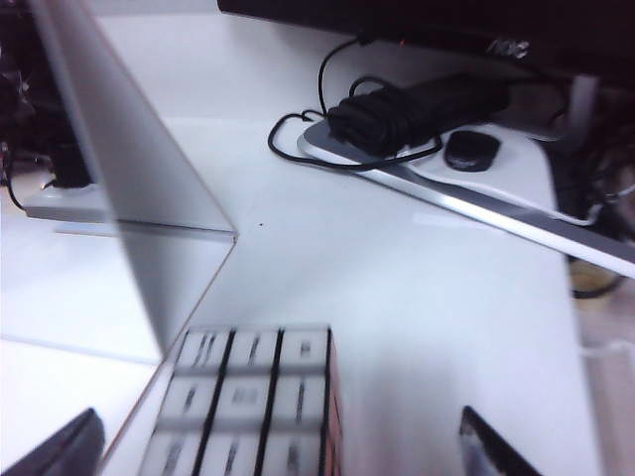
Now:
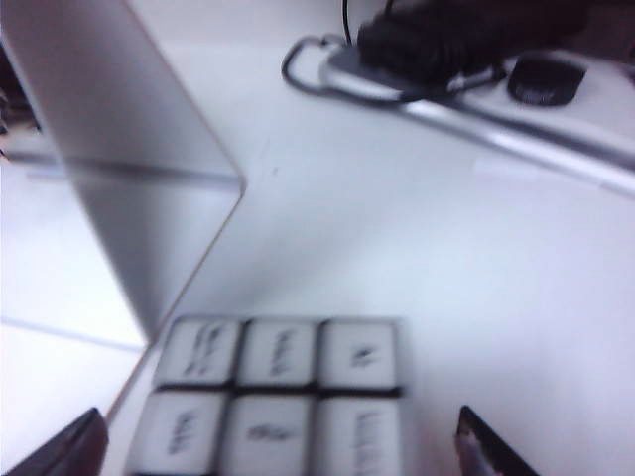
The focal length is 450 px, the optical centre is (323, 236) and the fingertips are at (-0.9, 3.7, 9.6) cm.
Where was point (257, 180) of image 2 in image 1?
[247, 231]
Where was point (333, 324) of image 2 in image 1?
[289, 331]
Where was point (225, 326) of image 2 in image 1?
[220, 335]
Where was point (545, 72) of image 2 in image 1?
[470, 144]
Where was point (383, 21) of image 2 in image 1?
[346, 103]
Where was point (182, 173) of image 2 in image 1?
[187, 227]
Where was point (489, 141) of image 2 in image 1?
[427, 199]
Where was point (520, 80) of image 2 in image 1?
[452, 150]
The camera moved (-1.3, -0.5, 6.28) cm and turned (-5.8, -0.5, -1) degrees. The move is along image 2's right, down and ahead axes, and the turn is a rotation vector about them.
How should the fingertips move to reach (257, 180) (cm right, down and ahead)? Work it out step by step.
Same point in image 1: (247, 231)
Lens distortion: small
Corrected for the turn = (247, 231) rotated by (5.8, 0.5, 1) degrees = (251, 184)
Parallax in x = 251 - 257 = -6 px, too small to triangulate
Depth by eye ≈ 24.2 cm
Right of the camera = (x - centre x) · depth / focal length = (257 - 323) · 24.2 / 450 = -3.5 cm
Down from the camera = (y - centre y) · depth / focal length = (180 - 236) · 24.2 / 450 = -3.0 cm
Offset = (right, down, depth) - fingertips = (-3.5, -3.0, 24.2) - (-0.9, 3.7, 9.6) = (-2.6, -6.7, 14.6) cm
Is that point where the fingertips would close? no
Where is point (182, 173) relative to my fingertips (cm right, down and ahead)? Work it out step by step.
Same point in image 1: (187, 227)
Lens distortion: small
Corrected for the turn = (187, 227) rotated by (5.8, 0.5, 1) degrees = (191, 179)
Parallax in x = 191 - 182 = 9 px, too small to triangulate
Depth by eye ≈ 24.1 cm
Right of the camera = (x - centre x) · depth / focal length = (182 - 323) · 24.1 / 450 = -7.6 cm
Down from the camera = (y - centre y) · depth / focal length = (173 - 236) · 24.1 / 450 = -3.4 cm
Offset = (right, down, depth) - fingertips = (-7.6, -3.4, 24.1) - (-0.9, 3.7, 9.6) = (-6.7, -7.1, 14.5) cm
Is that point where the fingertips would close? no
